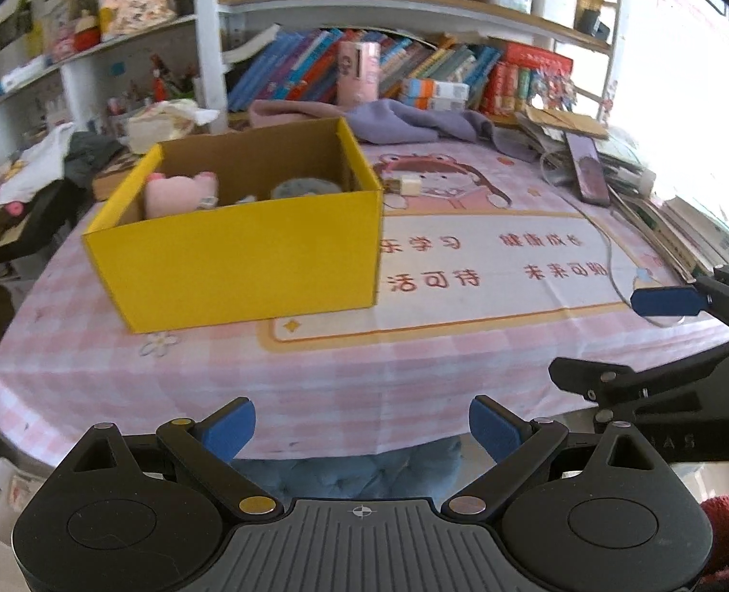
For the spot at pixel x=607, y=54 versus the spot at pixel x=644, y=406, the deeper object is the spot at pixel x=607, y=54.
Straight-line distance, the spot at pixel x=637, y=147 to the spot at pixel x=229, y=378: 134 centimeters.
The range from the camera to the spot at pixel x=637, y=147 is 88 centimeters.
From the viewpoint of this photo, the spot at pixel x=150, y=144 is 51 centimeters away.
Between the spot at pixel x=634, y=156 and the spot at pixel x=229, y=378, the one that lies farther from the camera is the spot at pixel x=634, y=156.
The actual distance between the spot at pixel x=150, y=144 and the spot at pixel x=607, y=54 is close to 105 centimeters.
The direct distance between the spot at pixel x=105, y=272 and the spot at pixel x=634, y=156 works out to 92 centimeters.
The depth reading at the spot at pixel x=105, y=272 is 24 centimeters.
